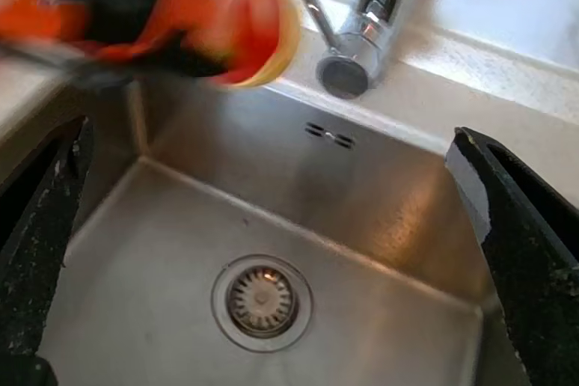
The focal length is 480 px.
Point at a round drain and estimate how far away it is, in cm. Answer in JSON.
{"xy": [259, 292], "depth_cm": 57.7}
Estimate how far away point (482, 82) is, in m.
0.474
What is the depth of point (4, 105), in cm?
45.7
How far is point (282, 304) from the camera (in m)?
0.570
